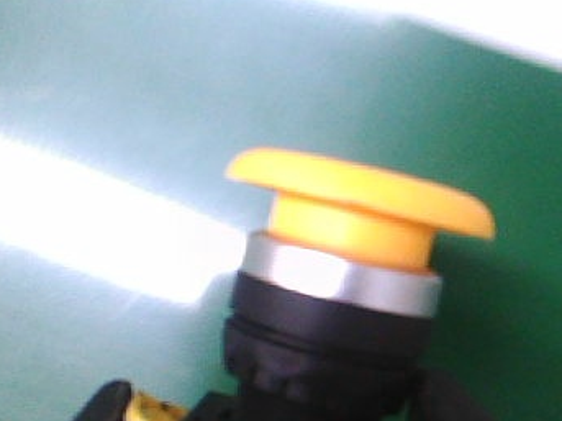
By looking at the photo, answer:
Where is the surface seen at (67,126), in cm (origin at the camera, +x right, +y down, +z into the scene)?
(-4.8, -1.9, 18.2)

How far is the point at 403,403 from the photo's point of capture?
107mm

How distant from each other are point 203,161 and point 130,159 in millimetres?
17

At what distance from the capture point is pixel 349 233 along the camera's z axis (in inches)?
4.10

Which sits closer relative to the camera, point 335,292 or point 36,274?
point 335,292

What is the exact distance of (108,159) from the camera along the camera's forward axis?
18.1cm

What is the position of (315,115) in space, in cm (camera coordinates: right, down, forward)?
(0.8, -2.1, 18.2)

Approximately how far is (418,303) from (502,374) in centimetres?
8.1

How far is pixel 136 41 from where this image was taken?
18.4 centimetres

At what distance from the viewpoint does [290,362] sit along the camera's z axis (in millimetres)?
100

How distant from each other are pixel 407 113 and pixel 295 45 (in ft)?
0.097

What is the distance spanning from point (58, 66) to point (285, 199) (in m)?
0.094

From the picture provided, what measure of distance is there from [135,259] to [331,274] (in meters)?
0.088

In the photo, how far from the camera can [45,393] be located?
0.176 meters

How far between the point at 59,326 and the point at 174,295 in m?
0.026

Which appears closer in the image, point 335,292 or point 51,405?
point 335,292

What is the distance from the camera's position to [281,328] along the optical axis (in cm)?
10.2

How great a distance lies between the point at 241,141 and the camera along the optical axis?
18.2 centimetres

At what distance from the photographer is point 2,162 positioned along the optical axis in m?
0.181

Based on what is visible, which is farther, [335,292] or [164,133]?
[164,133]

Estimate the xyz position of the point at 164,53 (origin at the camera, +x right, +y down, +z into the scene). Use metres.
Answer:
(-0.026, -0.036, 0.184)
